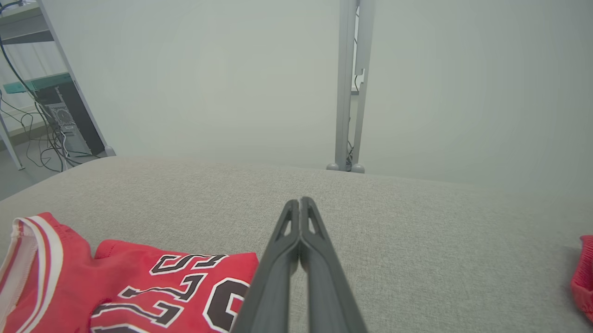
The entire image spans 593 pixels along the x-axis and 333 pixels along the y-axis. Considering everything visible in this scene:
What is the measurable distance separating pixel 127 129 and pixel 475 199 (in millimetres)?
1042

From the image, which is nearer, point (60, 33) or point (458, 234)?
point (458, 234)

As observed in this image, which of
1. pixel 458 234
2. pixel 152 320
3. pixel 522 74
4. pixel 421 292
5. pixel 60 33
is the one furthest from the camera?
pixel 60 33

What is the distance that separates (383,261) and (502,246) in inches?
5.08

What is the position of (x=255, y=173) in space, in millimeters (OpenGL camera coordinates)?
(-70, -15, -399)

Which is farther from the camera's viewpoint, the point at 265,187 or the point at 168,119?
the point at 168,119

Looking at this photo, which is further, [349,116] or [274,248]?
[349,116]

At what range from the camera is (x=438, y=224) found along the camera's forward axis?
0.848 feet

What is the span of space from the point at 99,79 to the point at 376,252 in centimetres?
99.3

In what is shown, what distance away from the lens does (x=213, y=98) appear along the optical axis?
0.678 meters

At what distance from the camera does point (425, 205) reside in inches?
11.45

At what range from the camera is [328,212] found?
28.4 cm

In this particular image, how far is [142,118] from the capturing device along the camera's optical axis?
2.598 ft

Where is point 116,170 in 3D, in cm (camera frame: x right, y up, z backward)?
(-37.0, -1.2, -46.0)

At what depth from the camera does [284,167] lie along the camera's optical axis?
1.356ft

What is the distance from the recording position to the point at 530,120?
47.7 centimetres

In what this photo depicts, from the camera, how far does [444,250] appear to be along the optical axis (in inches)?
8.85

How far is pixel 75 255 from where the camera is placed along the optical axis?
17.8 centimetres

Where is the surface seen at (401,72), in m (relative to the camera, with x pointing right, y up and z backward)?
(0.247, 0.214, -0.519)

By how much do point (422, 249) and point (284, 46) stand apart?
530mm

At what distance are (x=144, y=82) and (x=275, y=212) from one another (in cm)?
70.5

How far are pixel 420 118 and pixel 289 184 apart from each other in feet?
1.314

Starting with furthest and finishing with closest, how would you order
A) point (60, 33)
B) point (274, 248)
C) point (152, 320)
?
point (60, 33), point (152, 320), point (274, 248)
